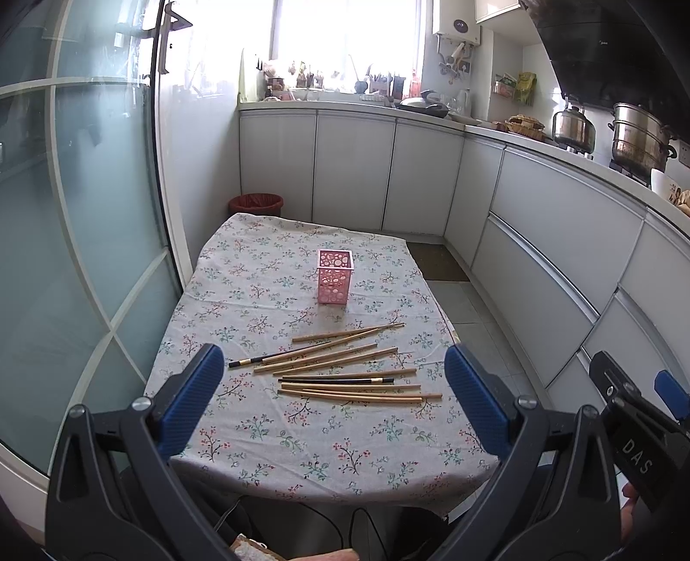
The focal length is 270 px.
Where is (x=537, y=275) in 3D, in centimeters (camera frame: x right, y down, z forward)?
(68.8, -1.1, 77.1)

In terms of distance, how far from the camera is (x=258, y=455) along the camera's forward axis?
0.30m

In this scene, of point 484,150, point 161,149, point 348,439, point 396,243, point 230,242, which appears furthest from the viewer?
point 484,150

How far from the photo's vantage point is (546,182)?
26.91 inches

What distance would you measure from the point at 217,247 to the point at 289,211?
0.76m

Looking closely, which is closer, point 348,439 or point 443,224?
point 348,439

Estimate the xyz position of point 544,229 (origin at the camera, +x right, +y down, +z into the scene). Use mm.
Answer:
(699, -169, 723)

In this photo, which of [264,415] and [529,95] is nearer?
[264,415]

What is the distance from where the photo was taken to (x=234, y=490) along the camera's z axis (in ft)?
0.84

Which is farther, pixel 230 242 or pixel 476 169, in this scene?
pixel 476 169

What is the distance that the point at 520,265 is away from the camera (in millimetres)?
869

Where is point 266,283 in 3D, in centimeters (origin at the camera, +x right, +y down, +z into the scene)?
(-19.3, 0.7, 64.0)

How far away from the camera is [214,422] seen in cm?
32.9

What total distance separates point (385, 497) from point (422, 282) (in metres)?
0.54

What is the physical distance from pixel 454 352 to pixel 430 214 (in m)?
1.49

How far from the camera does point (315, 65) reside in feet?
4.59

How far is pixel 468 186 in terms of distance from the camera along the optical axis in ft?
4.05

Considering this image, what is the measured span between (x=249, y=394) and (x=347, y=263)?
0.34 metres

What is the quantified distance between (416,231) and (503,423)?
1.56m

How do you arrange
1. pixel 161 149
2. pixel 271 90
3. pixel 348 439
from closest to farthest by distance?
1. pixel 348 439
2. pixel 161 149
3. pixel 271 90

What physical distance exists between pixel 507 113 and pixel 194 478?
2164 mm

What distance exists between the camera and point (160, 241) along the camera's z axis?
47.0 cm

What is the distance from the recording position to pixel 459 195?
1.34 meters
